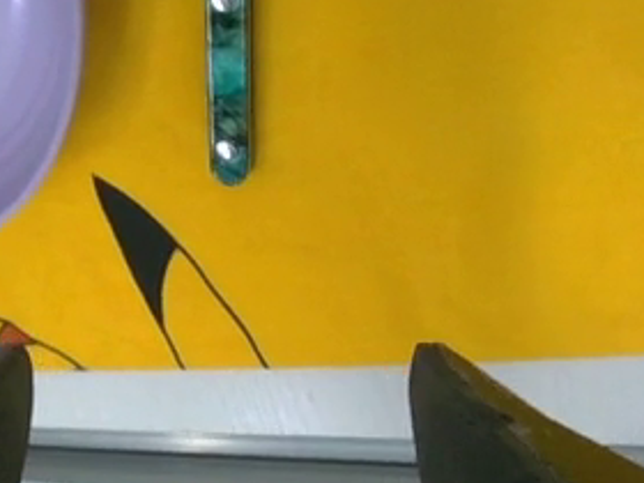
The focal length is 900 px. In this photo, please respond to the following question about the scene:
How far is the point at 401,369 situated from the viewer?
295mm

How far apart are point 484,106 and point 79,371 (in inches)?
7.30

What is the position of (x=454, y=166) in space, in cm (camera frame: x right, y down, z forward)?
(3.6, -2.1, 25.3)

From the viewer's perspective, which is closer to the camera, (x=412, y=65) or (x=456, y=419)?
(x=456, y=419)

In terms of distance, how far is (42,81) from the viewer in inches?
10.36

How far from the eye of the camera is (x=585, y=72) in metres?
0.231

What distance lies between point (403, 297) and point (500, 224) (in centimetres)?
3.9

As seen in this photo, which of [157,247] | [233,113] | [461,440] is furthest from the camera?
[157,247]

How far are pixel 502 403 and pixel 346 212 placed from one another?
0.157 metres

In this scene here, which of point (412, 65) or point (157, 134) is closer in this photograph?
point (412, 65)

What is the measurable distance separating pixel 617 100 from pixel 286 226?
0.102 m

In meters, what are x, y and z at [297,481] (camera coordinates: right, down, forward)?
(-0.010, 0.089, 0.336)

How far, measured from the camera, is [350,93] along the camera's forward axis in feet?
0.822

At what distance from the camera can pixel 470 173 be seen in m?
0.253

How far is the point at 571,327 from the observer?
0.879 feet

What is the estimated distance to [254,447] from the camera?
1.096ft

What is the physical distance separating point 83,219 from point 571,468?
23.1 centimetres

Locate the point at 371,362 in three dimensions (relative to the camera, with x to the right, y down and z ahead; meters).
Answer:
(0.015, 0.039, 0.295)

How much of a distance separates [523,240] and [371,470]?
0.111 metres

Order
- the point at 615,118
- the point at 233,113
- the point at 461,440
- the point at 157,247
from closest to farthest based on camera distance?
1. the point at 461,440
2. the point at 615,118
3. the point at 233,113
4. the point at 157,247

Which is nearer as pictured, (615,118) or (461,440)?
(461,440)

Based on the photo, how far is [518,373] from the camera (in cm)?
28.2

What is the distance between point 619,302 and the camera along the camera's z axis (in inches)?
10.24
